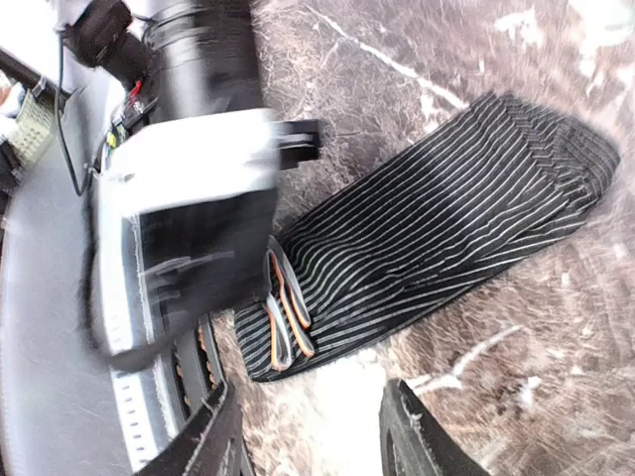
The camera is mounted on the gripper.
Q1. alignment move for the striped cloth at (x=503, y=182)?
A1. 11.2 cm right, 4.2 cm up.

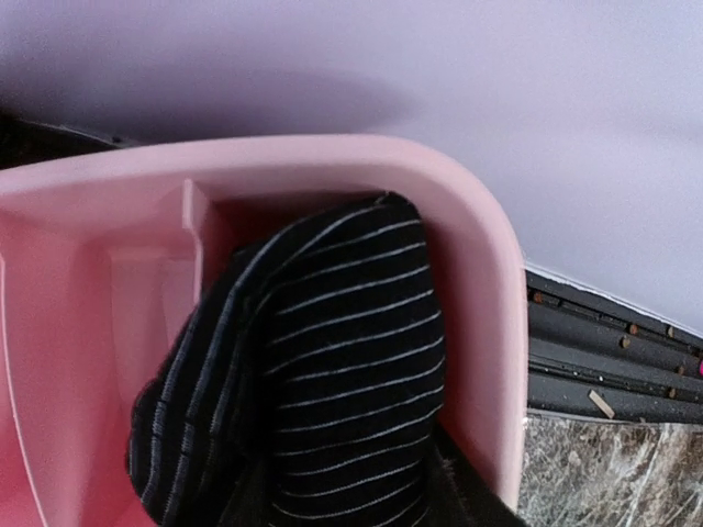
Q2. alignment move for the striped cloth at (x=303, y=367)?
A2. 0.7 cm left, 3.9 cm up.

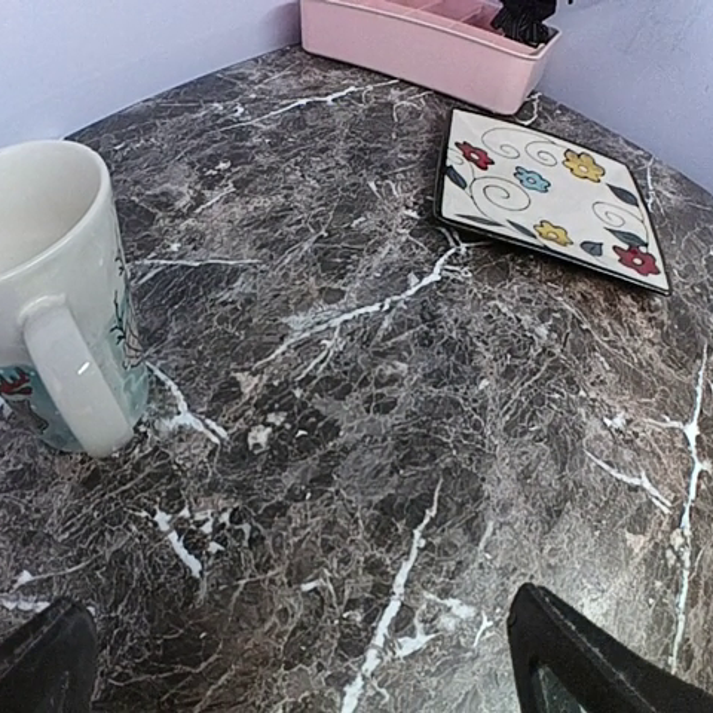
Q3. alignment move for the mug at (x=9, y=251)?
A3. 13.9 cm left, 4.6 cm up.

